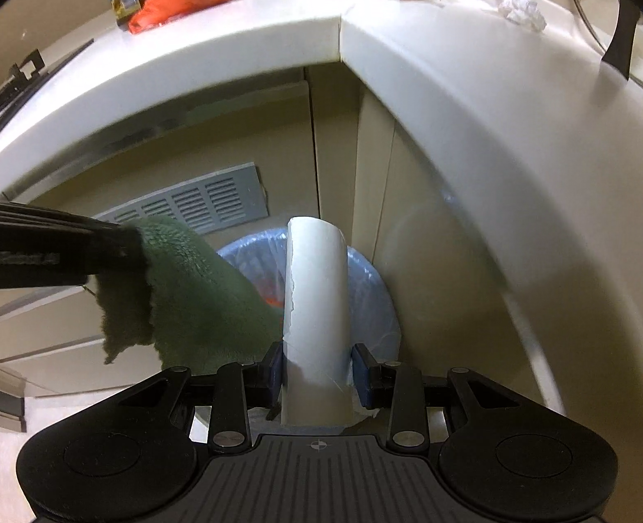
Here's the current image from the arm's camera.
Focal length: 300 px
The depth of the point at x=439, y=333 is 0.212 metres.
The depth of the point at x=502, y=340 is 0.132 metres.
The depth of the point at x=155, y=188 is 0.273 metres.
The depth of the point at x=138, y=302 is 0.128 metres.
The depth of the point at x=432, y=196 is 0.179 metres.
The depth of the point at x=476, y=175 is 0.097 metres.
